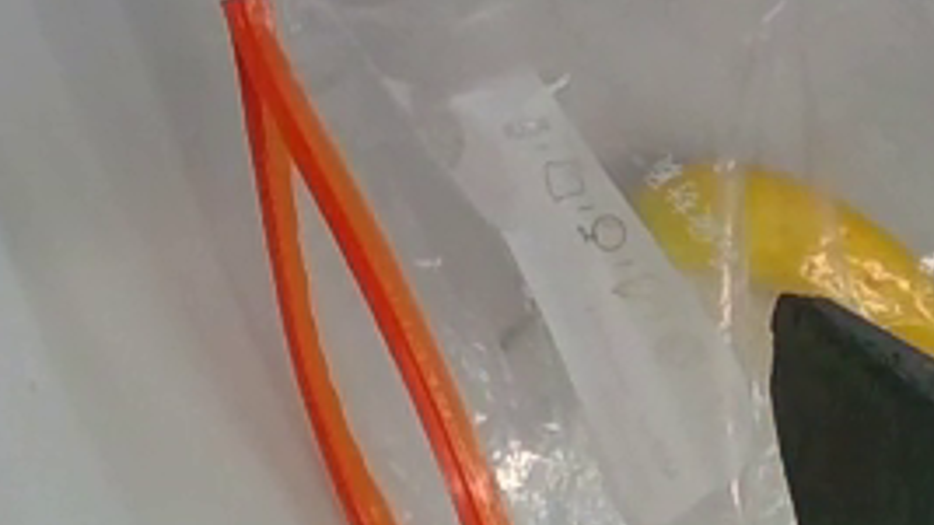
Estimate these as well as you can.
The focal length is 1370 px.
Figure out the length of the white label seen at (x=648, y=365). (in millimetres) Format: JSON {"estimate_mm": 116}
Identify the one closer to the camera: the white label seen at (x=648, y=365) or the bag seen at (x=666, y=113). Format: JSON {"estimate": "white label"}
